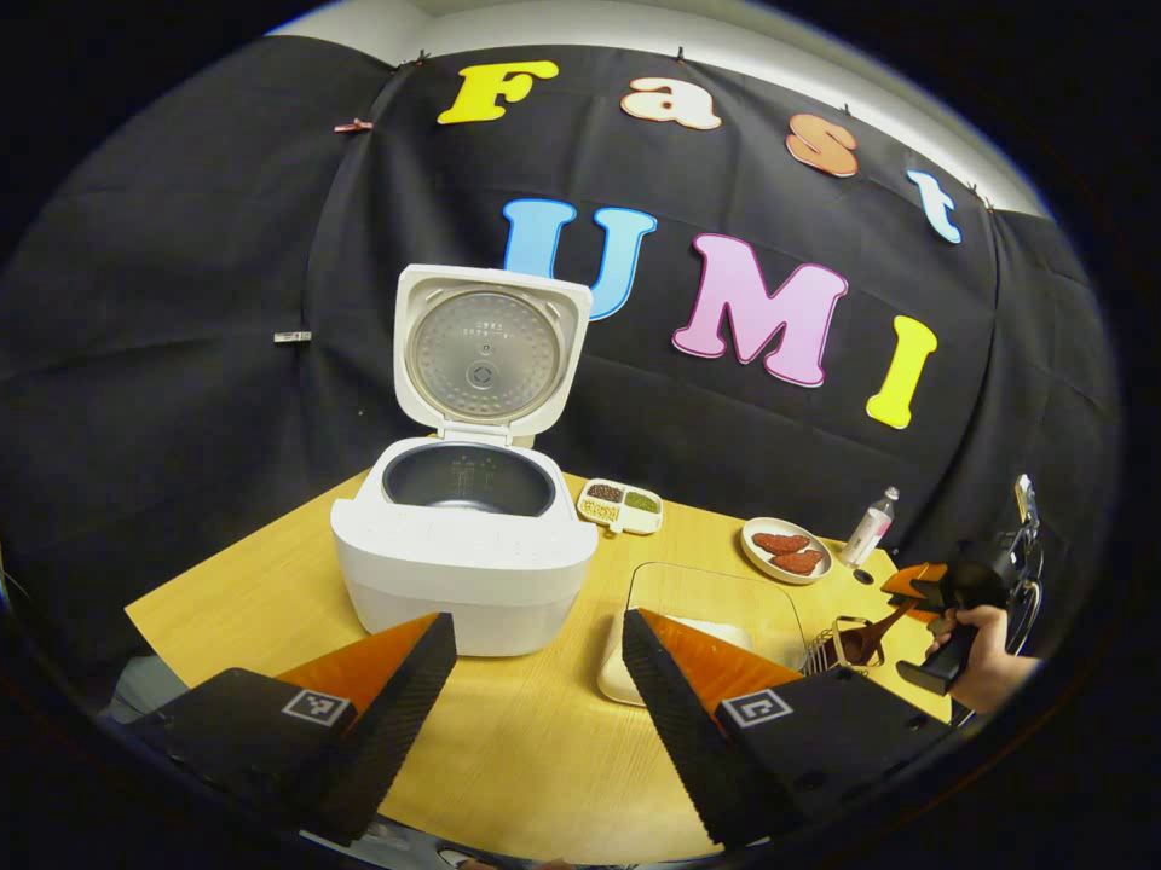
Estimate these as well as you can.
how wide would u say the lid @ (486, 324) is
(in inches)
roughly 9.3 inches

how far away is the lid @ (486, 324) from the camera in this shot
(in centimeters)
Approximately 45.2 centimeters.

